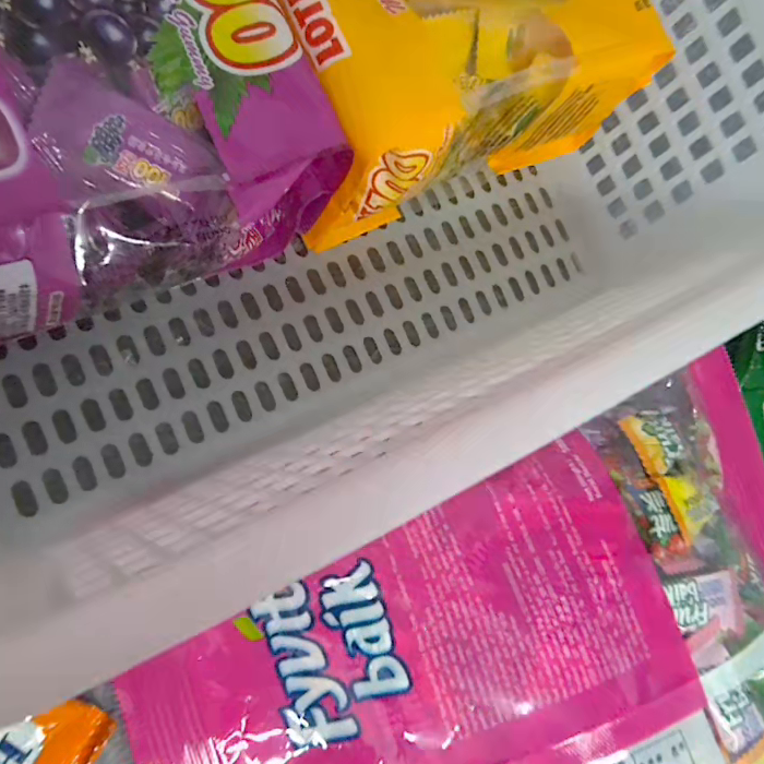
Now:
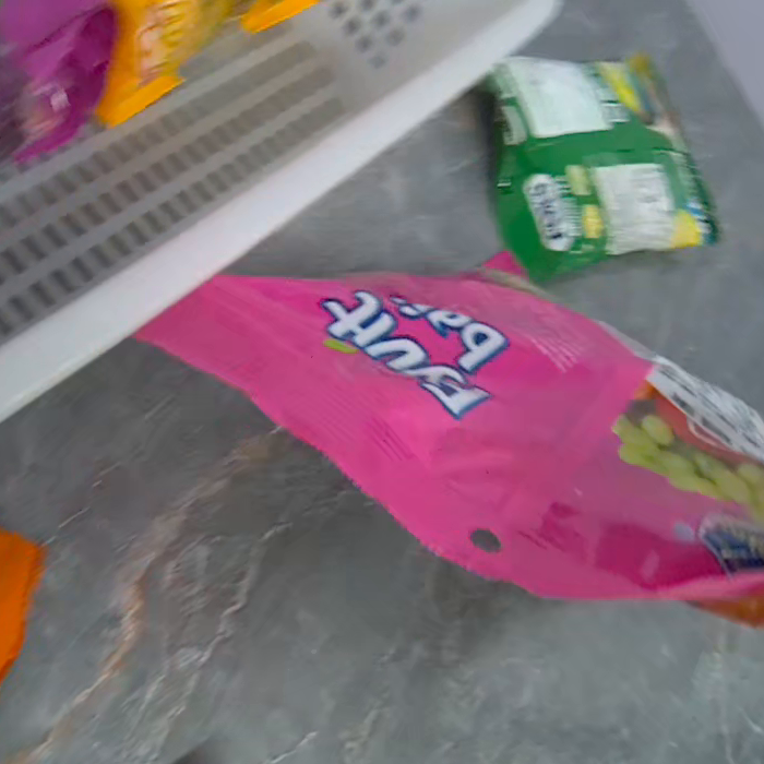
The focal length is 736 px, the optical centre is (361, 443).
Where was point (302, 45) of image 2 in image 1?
[544, 193]
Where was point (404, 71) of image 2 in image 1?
[664, 257]
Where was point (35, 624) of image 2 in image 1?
out of view
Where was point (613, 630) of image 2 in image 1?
out of view
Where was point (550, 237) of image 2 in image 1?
out of view
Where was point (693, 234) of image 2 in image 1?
out of view
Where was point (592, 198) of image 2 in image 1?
out of view
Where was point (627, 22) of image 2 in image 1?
out of view
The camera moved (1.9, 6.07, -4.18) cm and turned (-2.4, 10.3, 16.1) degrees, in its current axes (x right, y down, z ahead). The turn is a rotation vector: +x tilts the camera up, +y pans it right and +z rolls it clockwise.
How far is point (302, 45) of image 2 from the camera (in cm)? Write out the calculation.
Same point in image 1: (544, 193)
Lens distortion: small, but non-square pixels can throw off triangulation
Estimated depth ≈ 38.6 cm
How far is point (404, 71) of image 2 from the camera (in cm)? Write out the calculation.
Same point in image 1: (664, 257)
Lens distortion: small, but non-square pixels can throw off triangulation
Estimated depth ≈ 36.8 cm
